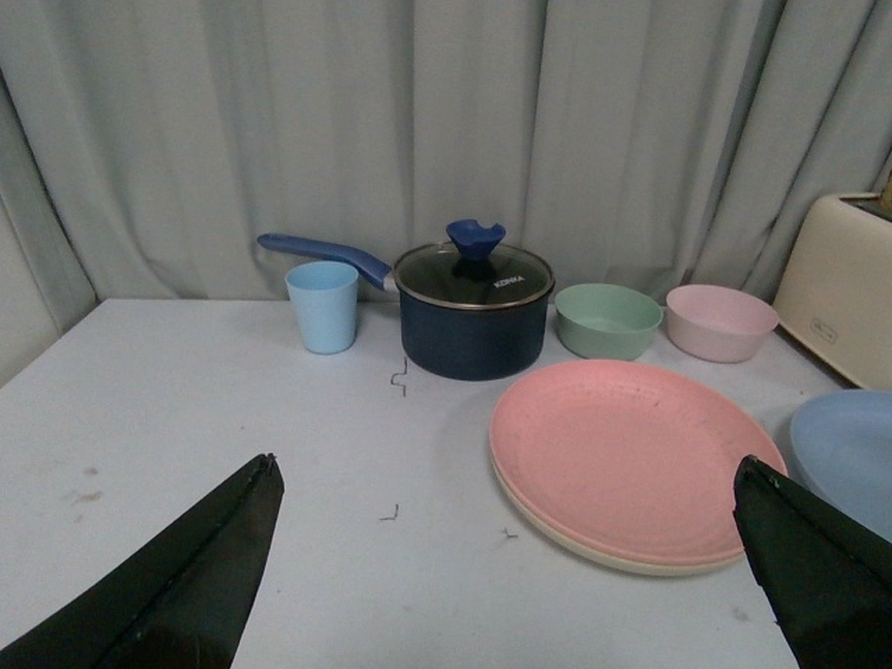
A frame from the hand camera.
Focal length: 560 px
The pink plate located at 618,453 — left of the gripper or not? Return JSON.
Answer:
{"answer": false}
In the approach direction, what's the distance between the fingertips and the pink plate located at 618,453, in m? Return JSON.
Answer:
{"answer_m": 0.280}
